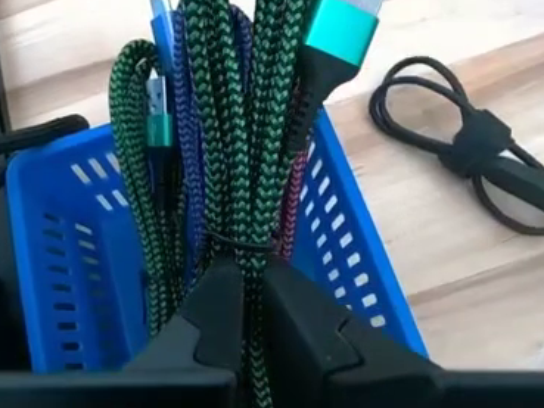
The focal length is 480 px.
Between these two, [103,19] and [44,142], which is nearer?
[44,142]

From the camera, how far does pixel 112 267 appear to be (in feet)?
0.698

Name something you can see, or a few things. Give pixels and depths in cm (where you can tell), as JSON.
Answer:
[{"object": "blue basket", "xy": [80, 267], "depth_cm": 19.2}, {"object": "teal plug", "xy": [345, 2], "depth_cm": 9.8}, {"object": "bundled green cable", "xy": [241, 103]}]

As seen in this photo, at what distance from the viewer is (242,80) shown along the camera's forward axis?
0.098 m

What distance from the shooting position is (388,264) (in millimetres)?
158

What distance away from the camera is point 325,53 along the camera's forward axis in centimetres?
9.7

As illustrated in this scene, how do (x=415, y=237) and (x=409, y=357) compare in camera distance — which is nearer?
(x=409, y=357)

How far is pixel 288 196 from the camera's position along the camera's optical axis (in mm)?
111

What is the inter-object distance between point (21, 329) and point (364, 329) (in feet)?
0.516

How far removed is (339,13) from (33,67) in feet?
0.687

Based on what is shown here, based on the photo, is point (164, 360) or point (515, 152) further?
point (515, 152)

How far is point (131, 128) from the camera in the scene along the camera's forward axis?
4.55 inches

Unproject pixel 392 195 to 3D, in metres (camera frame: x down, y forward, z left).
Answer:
(-0.004, 0.222, -0.053)

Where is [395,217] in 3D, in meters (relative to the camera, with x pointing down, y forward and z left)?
(0.006, 0.219, -0.053)

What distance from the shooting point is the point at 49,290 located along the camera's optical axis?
16.5 cm

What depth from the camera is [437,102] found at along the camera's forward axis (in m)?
0.235

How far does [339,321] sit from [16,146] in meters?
0.143

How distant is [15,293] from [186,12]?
147mm
